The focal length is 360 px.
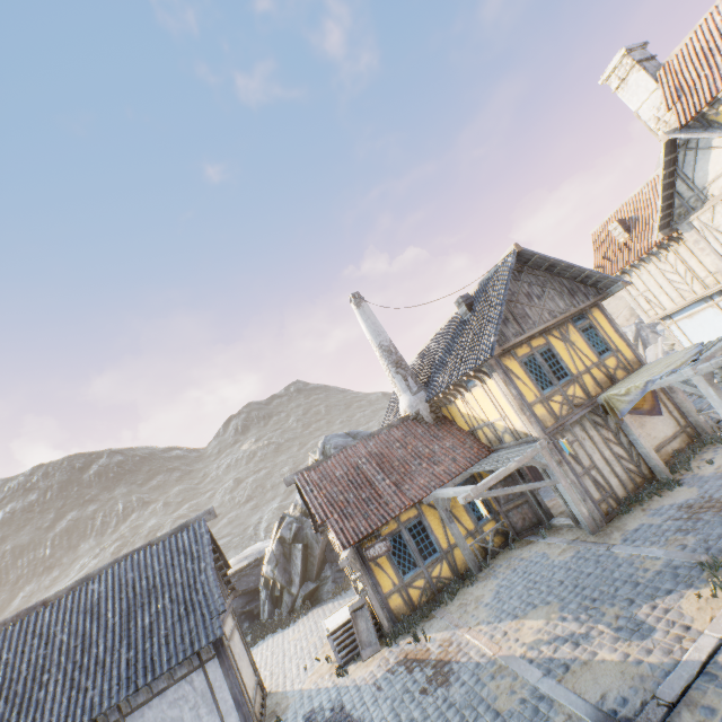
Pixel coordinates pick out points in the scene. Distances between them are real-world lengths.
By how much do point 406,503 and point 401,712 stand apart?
5247 mm

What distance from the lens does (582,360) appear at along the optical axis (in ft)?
41.5

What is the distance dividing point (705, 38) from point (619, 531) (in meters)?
17.9

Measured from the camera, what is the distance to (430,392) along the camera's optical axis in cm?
1541

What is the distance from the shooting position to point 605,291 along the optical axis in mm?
13758

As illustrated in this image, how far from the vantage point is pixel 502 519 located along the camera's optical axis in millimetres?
13164

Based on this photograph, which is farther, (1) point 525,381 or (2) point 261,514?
(2) point 261,514

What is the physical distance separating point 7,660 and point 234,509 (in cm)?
6138

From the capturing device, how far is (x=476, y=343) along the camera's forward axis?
1231cm

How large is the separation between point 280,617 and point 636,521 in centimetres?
1678

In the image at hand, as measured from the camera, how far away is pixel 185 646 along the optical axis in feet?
30.2

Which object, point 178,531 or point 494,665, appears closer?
point 494,665

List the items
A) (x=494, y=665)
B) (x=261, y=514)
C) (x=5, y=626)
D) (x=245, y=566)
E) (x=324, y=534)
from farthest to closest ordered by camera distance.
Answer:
(x=261, y=514)
(x=245, y=566)
(x=324, y=534)
(x=5, y=626)
(x=494, y=665)

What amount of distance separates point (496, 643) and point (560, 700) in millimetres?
2301

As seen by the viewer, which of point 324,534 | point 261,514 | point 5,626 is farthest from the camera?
point 261,514

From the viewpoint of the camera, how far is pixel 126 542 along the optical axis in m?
66.6

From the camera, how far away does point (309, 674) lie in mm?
11656

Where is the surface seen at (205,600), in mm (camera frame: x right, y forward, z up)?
(-4307, 10023, -6656)

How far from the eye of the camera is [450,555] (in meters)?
12.3

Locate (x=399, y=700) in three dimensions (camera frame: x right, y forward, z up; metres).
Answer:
(0.89, 8.24, -7.74)

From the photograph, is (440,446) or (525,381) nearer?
(525,381)

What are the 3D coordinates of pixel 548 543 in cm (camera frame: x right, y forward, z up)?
(595, 1144, -577)

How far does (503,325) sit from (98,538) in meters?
92.6
